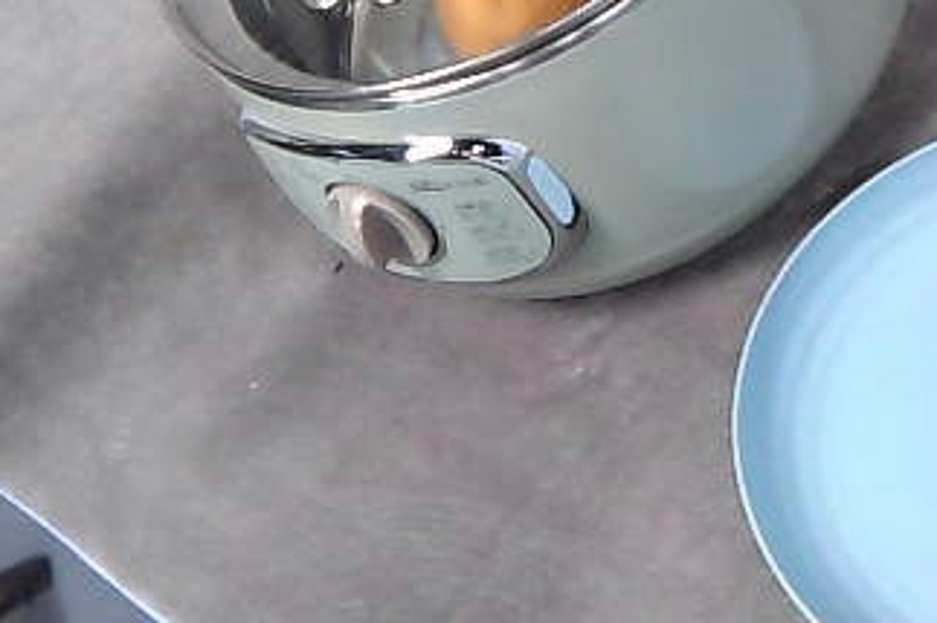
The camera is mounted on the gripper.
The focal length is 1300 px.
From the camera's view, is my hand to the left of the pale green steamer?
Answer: Yes.
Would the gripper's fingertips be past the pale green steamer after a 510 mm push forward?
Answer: Yes.
